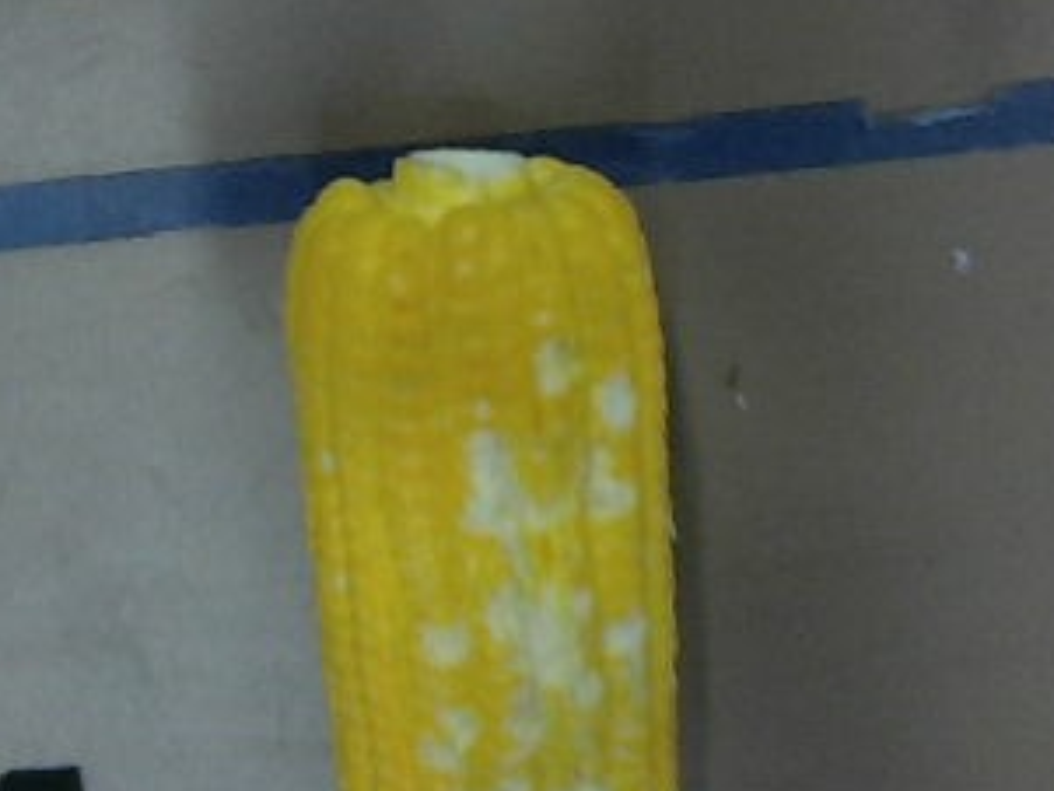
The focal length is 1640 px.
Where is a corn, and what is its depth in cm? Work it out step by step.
Location: (470, 299)
Endpoints: (319, 612), (668, 596)
Span in the image = sqrt((668 - 319)**2 + (612 - 596)**2) = 349 px
Actual span ~ 4.8 cm
Distance from the camera = focal length * actual span / span in the image = 1640 * 4.8 / 349 = 22.6 cm
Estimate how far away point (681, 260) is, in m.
0.255
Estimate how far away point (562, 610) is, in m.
0.215
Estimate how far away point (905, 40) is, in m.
0.248
